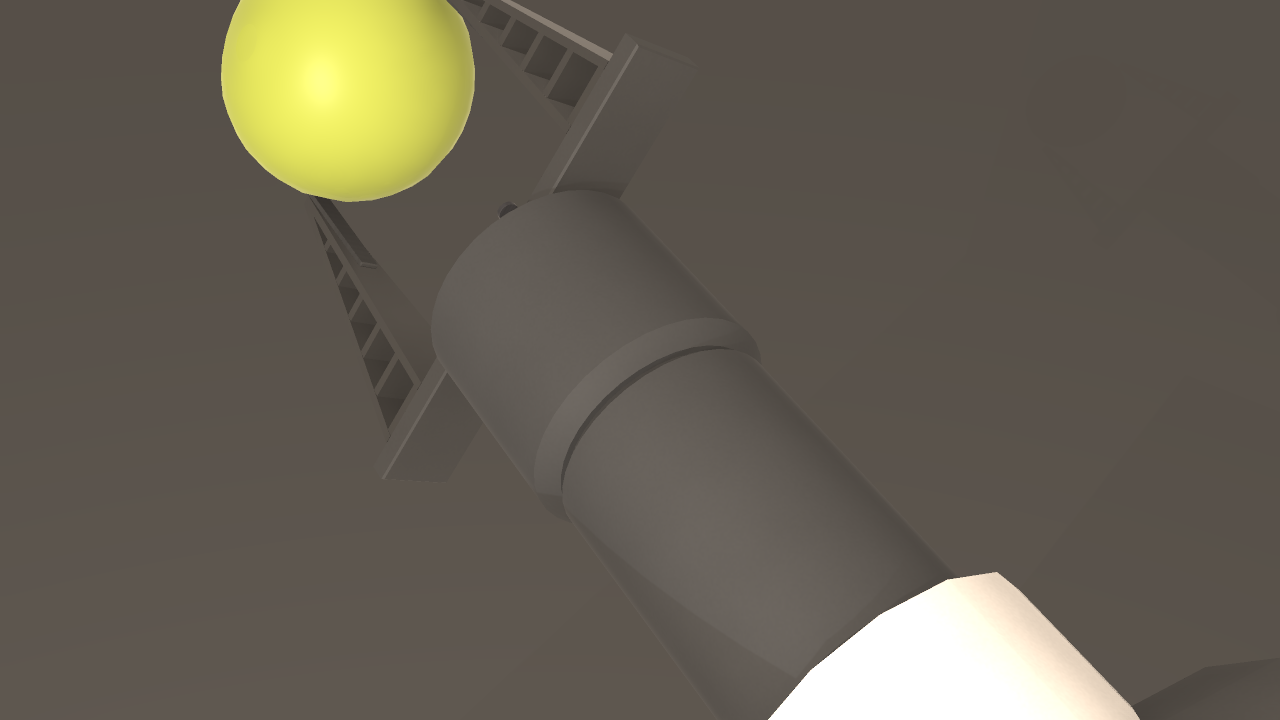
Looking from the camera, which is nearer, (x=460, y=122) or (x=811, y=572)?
(x=811, y=572)

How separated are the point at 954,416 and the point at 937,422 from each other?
2.7cm

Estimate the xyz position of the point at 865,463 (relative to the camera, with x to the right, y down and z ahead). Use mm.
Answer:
(279, 128, 1791)

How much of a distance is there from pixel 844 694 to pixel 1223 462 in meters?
1.701

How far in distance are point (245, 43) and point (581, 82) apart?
0.101 m

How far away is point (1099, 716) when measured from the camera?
0.787 feet

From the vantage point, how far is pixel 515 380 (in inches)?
12.29

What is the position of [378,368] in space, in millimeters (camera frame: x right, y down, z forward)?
(-70, 2, 389)

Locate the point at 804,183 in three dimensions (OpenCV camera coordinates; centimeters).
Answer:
(26.5, -28.4, 232.6)

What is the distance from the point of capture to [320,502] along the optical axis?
172.9 cm

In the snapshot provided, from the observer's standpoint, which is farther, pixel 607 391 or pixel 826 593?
pixel 607 391

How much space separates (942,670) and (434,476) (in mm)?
177

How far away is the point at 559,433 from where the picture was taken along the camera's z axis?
0.304 m

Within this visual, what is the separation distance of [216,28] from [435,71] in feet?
8.395

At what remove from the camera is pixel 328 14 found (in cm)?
37.8

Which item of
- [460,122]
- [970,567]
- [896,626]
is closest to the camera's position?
[896,626]

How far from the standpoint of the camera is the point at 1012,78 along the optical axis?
2.625 metres

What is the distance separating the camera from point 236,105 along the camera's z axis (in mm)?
395

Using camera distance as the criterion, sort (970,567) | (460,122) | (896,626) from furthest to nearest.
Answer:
(970,567) > (460,122) > (896,626)

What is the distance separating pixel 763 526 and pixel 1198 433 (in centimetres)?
171.4

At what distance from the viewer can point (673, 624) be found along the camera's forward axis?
0.281 meters

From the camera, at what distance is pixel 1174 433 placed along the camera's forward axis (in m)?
1.840
